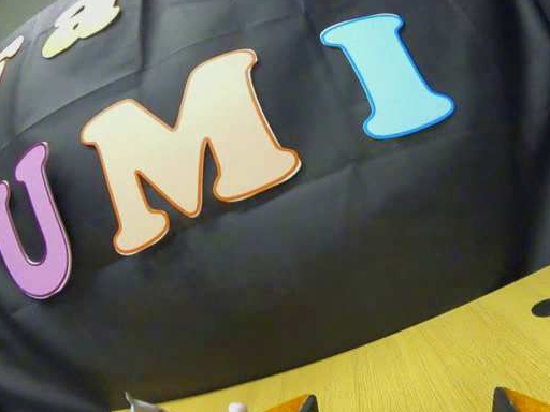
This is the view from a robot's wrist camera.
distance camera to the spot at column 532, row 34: 49.3 centimeters
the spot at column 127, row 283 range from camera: 58.1 centimeters
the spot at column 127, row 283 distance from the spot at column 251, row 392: 30.6 centimeters
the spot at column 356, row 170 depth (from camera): 53.0 centimeters
